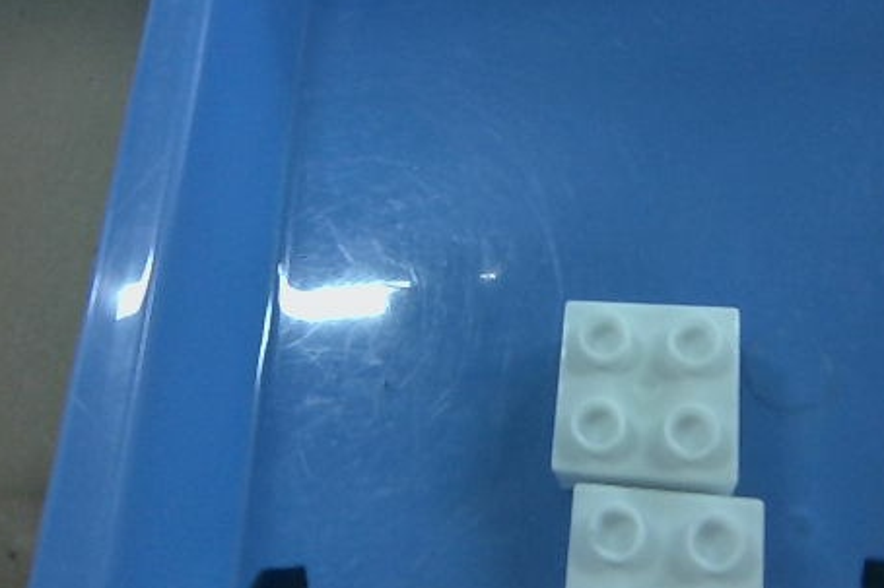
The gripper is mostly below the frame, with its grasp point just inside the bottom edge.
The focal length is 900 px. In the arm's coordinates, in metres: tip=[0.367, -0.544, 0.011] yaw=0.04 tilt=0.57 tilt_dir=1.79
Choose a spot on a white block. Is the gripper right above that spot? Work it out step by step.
White block: pixel (667, 565)
Where the gripper would land: (579, 585)
Offset right in the image ≈ 0.016 m
Offset up in the image ≈ 0.001 m
Image right, in the arm's axes = (cos(yaw), sin(yaw)) = (cos(0.04), sin(0.04)) = (0.999, 0.040)
Image up, in the arm's axes = (-sin(yaw), cos(yaw)) = (-0.040, 0.999)
Move = offset right · image right + offset up · image up = 0.016 · (0.999, 0.040) + 0.001 · (-0.040, 0.999) = (0.016, 0.002) m
Target = tip + move = (0.367, -0.544) + (0.016, 0.002) = (0.383, -0.542) m
Length of the move = √(0.016² + 0.002²) = 0.016 m
Lined up (within 0.02 m)? 0.016 < 0.02, so yes
